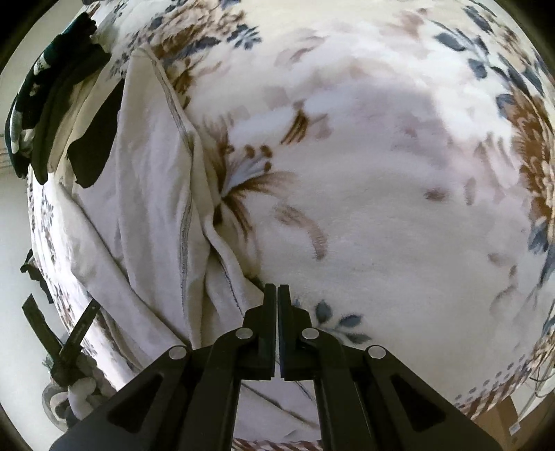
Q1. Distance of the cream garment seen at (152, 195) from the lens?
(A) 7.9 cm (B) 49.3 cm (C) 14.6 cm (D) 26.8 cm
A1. C

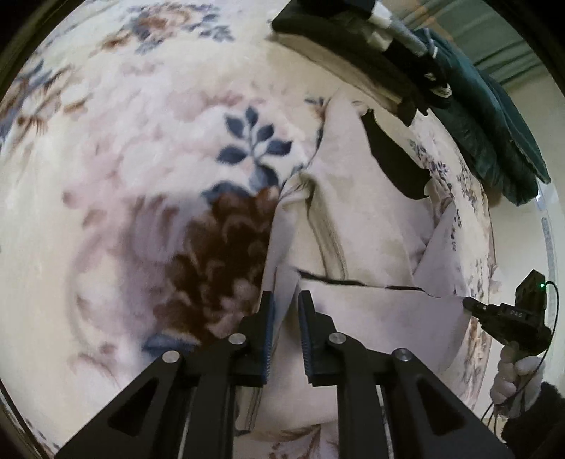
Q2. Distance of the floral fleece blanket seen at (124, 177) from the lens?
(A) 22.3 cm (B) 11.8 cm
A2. B

